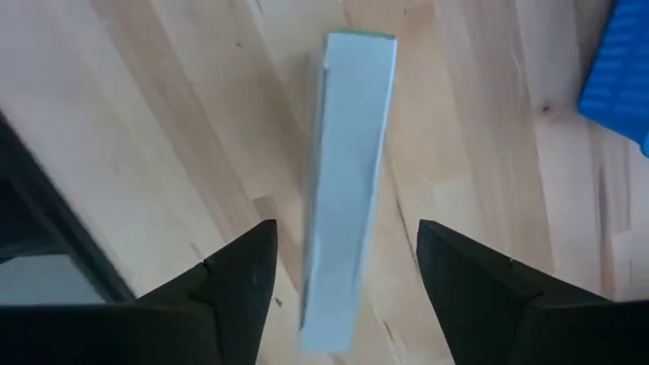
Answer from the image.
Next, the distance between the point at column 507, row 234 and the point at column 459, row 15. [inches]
Somewhere around 5.8 in.
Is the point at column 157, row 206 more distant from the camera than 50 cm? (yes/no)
no
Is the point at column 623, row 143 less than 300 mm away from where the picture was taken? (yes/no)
yes
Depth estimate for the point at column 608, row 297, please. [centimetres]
Roughly 25.8 cm.
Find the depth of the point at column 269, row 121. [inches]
Roughly 7.4 in.
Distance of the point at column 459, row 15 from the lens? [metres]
Roughly 0.177 m from the viewpoint.
